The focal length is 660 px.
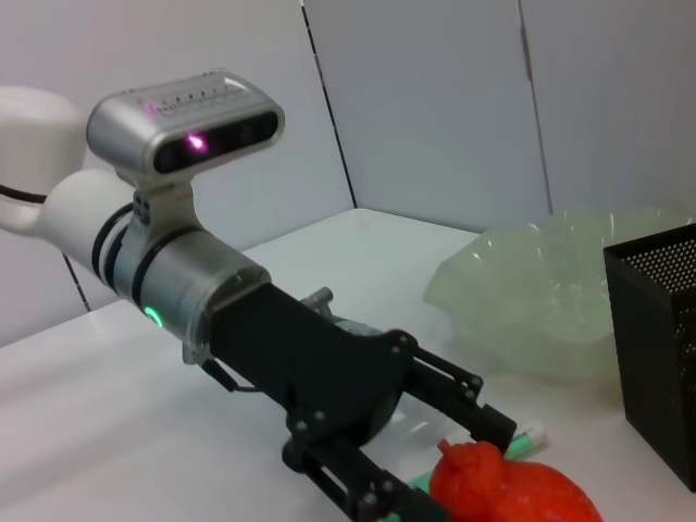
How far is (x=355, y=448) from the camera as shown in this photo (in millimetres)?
279

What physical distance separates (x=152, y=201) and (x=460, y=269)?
286 mm

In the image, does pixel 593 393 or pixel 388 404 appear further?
pixel 593 393

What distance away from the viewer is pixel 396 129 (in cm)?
83.3

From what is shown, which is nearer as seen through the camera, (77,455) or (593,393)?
(593,393)

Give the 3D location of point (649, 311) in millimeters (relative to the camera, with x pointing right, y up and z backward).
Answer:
(141, -24, -319)

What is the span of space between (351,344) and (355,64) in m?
0.618

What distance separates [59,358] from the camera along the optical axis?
2.363 feet

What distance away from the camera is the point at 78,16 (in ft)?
2.519

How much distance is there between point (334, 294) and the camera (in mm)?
696

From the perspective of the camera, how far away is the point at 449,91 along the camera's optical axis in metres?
0.716

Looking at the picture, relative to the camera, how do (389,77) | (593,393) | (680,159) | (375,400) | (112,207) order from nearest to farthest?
(375,400) < (112,207) < (593,393) < (680,159) < (389,77)

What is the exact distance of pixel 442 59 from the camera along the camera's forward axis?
705 millimetres

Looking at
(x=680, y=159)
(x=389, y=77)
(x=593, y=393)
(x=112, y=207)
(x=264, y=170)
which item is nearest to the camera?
(x=112, y=207)

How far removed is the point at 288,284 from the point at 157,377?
0.199 m

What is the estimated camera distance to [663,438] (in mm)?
346

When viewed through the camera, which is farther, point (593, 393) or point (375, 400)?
point (593, 393)

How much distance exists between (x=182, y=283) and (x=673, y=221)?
379mm

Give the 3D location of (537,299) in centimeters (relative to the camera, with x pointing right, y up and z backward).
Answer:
(15.3, -3.1, -55.2)

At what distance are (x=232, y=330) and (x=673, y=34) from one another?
0.381m

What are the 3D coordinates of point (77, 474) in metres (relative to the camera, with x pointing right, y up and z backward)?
(-0.204, -0.156, -0.490)

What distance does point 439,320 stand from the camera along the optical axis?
57.8 cm

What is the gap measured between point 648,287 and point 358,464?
160 mm
